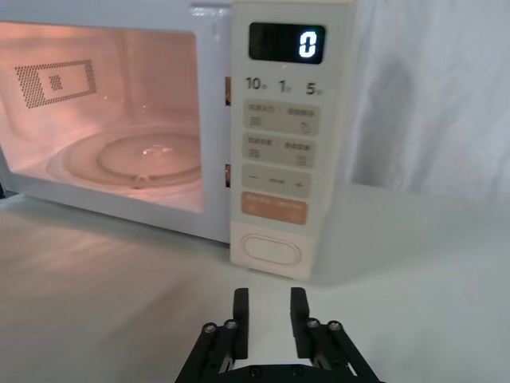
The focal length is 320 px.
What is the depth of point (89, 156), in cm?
45.3
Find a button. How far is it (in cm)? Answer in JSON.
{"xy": [273, 250], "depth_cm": 29.5}
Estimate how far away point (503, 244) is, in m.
0.390
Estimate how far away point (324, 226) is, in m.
0.409
